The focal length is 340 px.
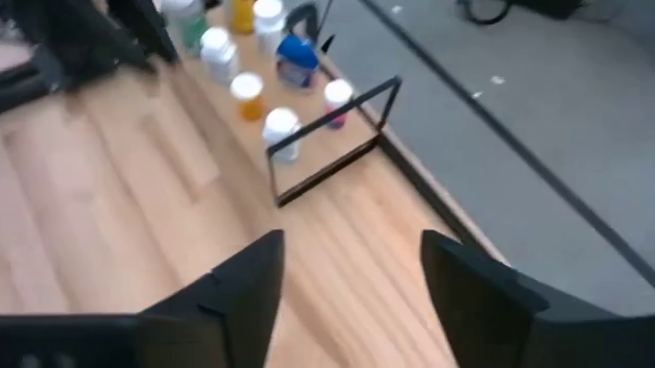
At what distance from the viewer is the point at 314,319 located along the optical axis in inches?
19.01

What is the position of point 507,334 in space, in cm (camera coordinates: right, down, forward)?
(3.5, 2.9, 6.6)

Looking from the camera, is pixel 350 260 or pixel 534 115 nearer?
pixel 350 260

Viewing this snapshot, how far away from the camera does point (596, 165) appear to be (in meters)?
1.672

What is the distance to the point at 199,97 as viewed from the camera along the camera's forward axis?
626 millimetres

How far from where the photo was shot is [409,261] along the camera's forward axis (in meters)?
0.529

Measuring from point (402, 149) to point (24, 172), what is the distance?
2.037 ft

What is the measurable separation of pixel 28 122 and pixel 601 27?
2812 millimetres

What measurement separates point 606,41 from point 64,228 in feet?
9.033

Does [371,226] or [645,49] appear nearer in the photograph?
[371,226]

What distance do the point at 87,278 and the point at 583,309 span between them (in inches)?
23.00

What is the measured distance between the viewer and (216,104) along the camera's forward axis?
1.867ft

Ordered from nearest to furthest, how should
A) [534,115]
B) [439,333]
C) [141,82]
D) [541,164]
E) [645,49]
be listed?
[439,333] < [141,82] < [541,164] < [534,115] < [645,49]

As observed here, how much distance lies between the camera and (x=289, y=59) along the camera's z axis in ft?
1.716

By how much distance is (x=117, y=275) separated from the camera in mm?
486

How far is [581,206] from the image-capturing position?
1.568 meters

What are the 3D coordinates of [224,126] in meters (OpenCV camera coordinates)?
(-0.183, -0.102, 0.603)

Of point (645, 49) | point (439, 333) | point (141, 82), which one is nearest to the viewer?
point (439, 333)

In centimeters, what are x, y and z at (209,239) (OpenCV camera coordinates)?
(-18.1, 8.5, 51.8)

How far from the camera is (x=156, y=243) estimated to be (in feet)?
1.671

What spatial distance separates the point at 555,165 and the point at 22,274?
76.98 inches

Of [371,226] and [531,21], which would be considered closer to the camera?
[371,226]

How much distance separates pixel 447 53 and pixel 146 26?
1954 mm
